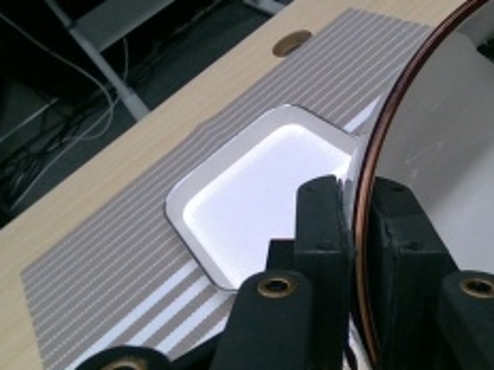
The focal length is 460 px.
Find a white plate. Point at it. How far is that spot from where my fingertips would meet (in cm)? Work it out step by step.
Where the fingertips would meet: at (350, 224), depth ≈ 11.4 cm
White plate: at (231, 200), depth ≈ 39.3 cm
Ahead = object depth - fingertip depth = 39.3 - 11.4 = 27.9 cm
Right of the fingertips ≈ -7.7 cm
Down from the fingertips ≈ -0.1 cm
Total distance = sqrt(ahead^2 + right^2 + down^2) = sqrt(27.9^2 + (-7.7)^2 + (-0.1)^2) = 28.9 cm
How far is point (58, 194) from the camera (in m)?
0.52
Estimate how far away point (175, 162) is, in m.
0.47
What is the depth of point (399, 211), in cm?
8.6
